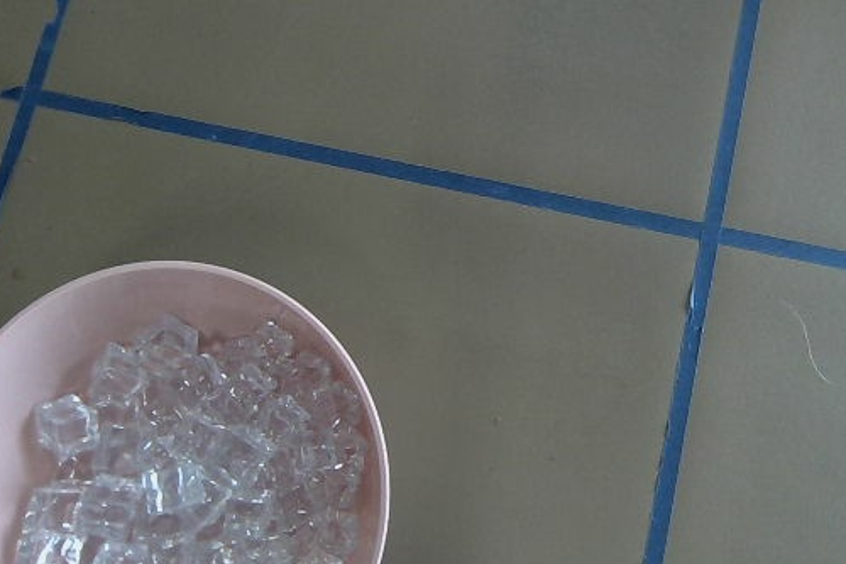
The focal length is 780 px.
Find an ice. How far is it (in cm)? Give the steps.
Location: (65, 420)
Edge pixels: (53, 400), (77, 452)
Apparent size = √((77 − 53)² + (452 − 400)²) = 57 px
Actual size ≈ 2.9 cm
Depth = focal length × actual size / apparent size = 780 × 2.9 / 57 = 39.7 cm
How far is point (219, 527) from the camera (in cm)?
37.6
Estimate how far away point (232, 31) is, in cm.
46.5
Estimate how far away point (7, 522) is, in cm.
37.2
